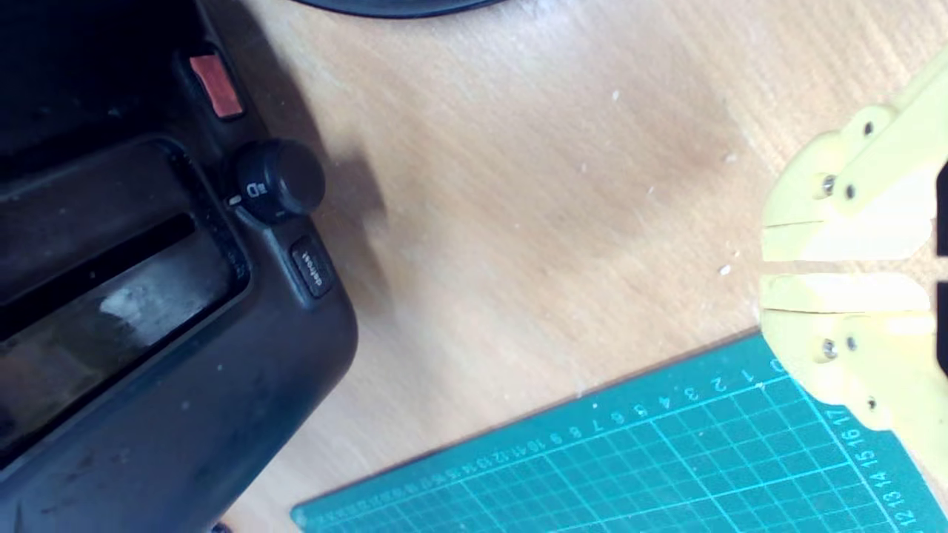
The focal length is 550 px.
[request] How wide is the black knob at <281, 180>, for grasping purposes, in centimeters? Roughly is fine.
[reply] 4
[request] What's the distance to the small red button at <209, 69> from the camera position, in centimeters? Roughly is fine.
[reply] 24
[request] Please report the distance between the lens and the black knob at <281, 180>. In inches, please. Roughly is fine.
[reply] 9
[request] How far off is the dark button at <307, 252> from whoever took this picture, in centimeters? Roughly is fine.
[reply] 27
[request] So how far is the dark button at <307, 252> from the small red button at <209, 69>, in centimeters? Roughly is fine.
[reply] 9
